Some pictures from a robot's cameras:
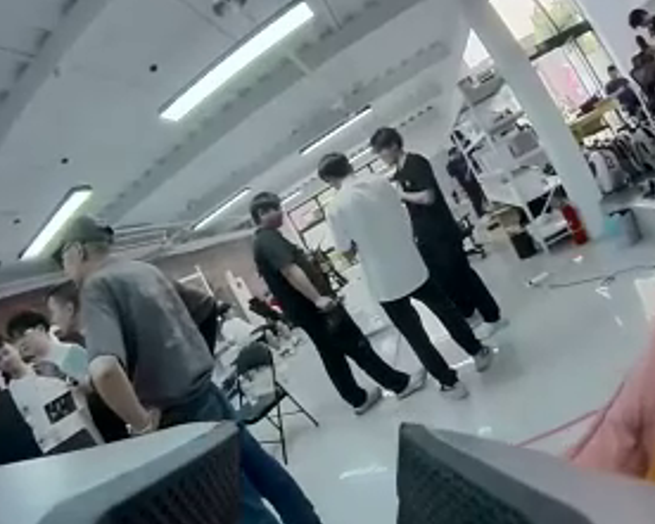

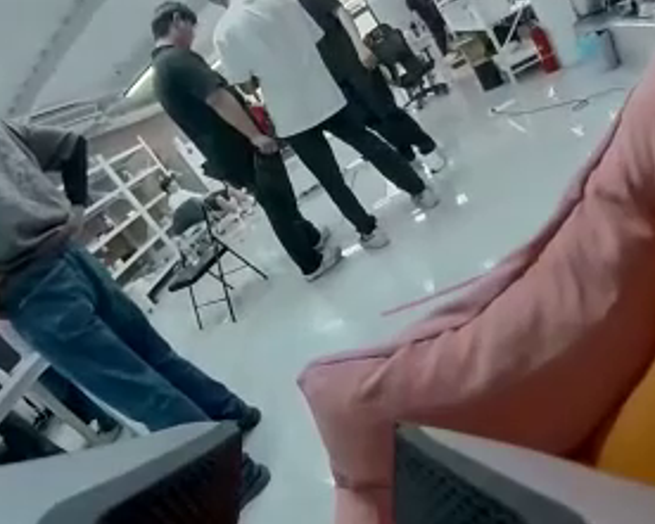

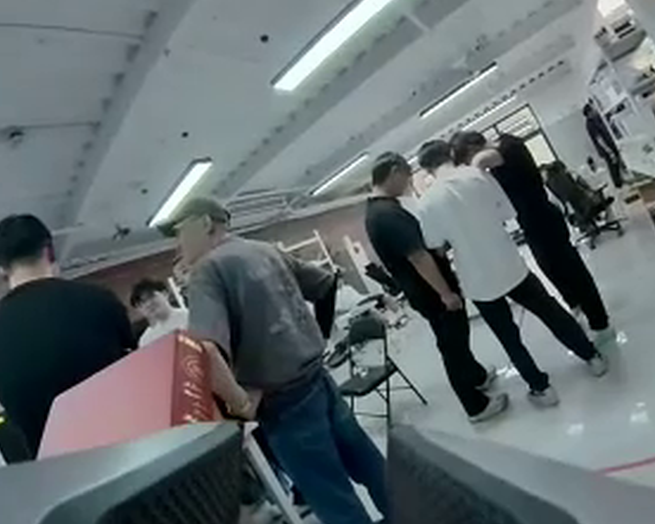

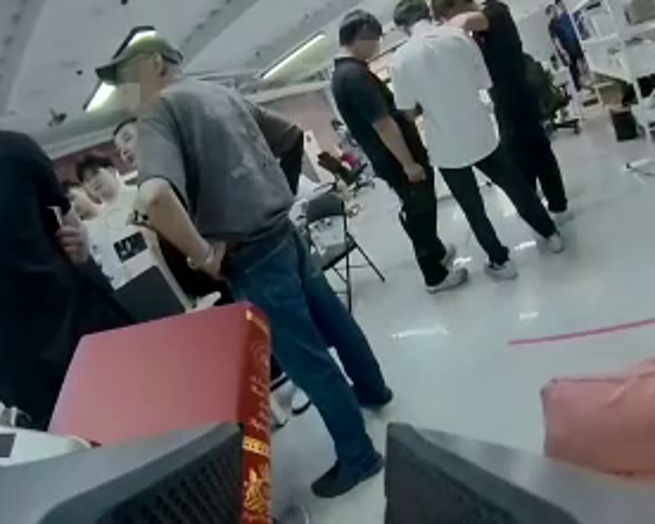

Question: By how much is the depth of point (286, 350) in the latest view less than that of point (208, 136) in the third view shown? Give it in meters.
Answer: 2.12

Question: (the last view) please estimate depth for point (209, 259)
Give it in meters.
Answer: 0.91

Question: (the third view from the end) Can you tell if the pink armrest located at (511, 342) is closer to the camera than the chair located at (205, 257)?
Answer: yes

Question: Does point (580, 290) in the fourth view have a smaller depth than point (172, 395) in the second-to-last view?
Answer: no

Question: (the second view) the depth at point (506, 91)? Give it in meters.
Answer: 2.80

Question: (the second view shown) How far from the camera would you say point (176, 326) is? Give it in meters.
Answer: 2.89

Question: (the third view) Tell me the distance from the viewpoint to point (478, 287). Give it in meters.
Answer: 1.79

